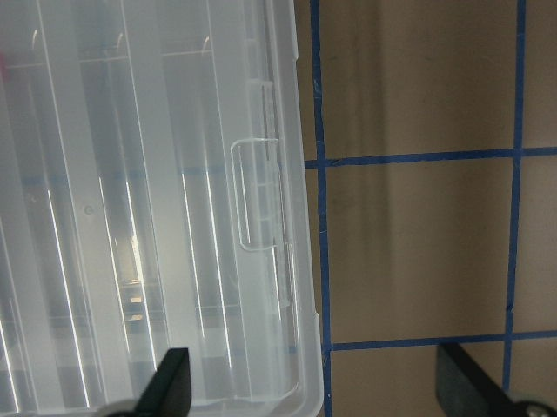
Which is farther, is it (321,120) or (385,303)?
(385,303)

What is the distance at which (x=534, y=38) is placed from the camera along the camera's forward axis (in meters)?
0.464

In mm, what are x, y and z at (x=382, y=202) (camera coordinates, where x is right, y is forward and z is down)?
(125, 495, -7)

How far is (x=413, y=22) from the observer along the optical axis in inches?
18.12

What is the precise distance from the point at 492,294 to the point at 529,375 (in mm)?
130

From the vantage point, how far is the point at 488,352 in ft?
1.737

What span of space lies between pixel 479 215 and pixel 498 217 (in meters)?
0.023

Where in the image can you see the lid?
(157,218)

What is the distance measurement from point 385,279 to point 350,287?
45 millimetres

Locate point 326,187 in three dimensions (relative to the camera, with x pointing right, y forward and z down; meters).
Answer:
(0.056, 0.490, -0.026)

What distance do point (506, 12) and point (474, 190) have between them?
0.678 ft

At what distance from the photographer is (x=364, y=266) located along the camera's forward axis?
50.8 centimetres

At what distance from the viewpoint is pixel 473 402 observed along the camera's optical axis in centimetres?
11.7

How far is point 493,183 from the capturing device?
1.614ft

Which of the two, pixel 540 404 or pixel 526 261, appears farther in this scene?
pixel 526 261

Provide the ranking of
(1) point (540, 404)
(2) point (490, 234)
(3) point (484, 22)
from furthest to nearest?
(2) point (490, 234) → (3) point (484, 22) → (1) point (540, 404)

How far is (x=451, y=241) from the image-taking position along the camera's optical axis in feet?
1.652

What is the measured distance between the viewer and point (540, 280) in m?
0.513
